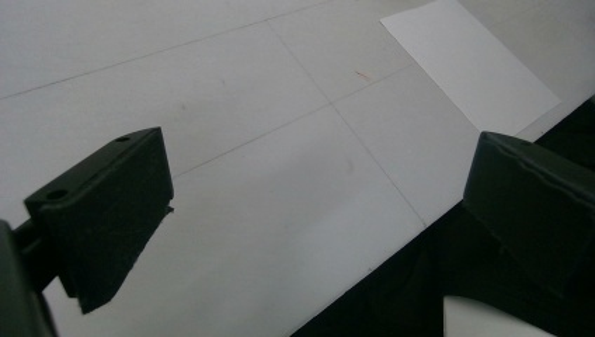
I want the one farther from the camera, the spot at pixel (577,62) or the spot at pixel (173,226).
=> The spot at pixel (577,62).
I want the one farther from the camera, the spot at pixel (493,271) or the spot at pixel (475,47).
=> The spot at pixel (475,47).
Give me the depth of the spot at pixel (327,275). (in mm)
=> 171 mm.
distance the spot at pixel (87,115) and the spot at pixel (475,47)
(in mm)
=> 321 mm.
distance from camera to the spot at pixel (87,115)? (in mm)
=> 183 mm.
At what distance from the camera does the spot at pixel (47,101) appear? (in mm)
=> 181 mm.
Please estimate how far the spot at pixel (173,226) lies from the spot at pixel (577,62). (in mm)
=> 401 mm.
